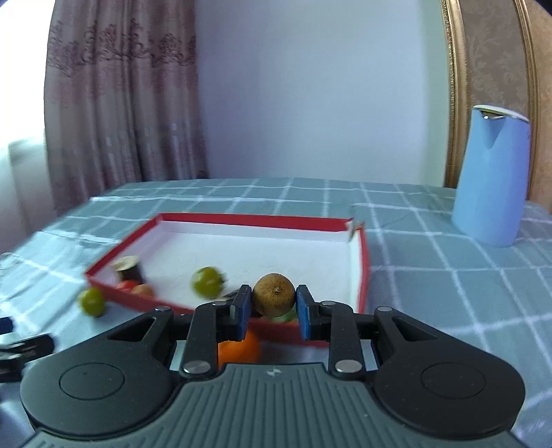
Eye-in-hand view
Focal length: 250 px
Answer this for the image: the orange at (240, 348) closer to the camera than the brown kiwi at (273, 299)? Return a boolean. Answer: False
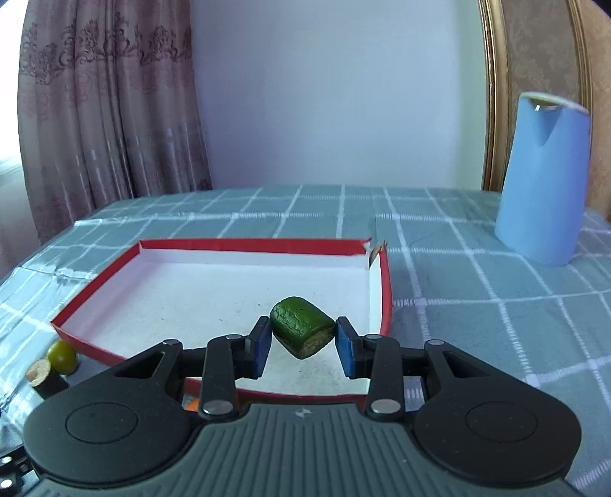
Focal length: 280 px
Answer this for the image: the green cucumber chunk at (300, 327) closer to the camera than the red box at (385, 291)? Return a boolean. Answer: True
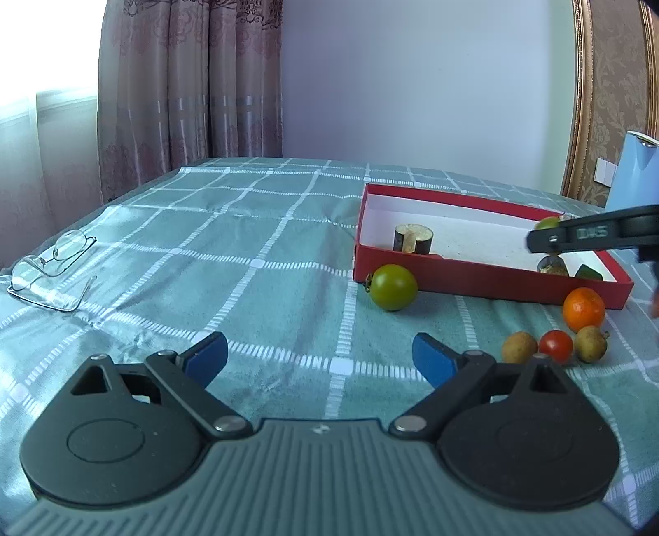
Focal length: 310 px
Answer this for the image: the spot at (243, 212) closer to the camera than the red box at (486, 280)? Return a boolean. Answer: False
